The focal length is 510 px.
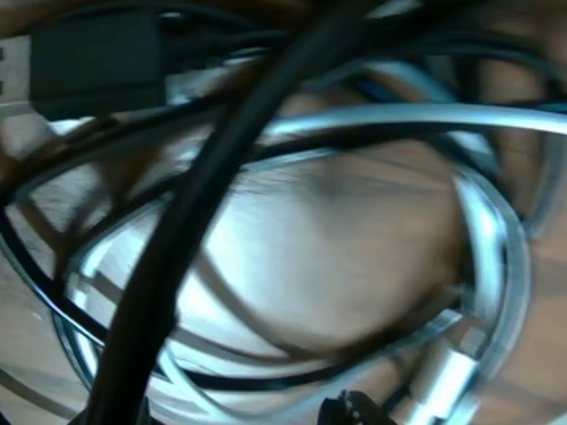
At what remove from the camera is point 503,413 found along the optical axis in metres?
0.172

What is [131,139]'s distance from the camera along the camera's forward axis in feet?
0.331

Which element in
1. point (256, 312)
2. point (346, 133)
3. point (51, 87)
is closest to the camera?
point (51, 87)

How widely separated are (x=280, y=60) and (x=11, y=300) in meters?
0.086

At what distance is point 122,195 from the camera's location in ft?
0.357

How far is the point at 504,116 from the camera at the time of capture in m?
0.103

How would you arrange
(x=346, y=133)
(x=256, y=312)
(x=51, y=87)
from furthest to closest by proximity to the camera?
(x=256, y=312) → (x=346, y=133) → (x=51, y=87)

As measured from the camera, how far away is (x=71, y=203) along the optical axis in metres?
0.108

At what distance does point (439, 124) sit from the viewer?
0.104 meters

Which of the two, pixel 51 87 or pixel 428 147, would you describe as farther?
pixel 428 147

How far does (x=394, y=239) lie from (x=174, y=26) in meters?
0.070

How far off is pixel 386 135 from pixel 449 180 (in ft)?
0.075

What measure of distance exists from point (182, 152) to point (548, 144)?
8.1cm

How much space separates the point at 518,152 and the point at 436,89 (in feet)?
0.093

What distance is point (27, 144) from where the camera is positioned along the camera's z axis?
0.099m

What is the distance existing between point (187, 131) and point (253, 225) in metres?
0.027

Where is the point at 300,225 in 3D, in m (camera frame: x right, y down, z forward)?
(0.004, 0.003, 0.121)

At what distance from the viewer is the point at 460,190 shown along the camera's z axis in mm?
120

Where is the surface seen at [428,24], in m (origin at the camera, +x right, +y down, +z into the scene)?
(0.027, -0.035, 0.100)

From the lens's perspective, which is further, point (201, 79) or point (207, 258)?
point (207, 258)

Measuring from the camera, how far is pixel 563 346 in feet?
0.519

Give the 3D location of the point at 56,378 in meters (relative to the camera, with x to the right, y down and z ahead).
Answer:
(-0.063, 0.046, 0.135)

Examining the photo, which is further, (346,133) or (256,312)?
(256,312)
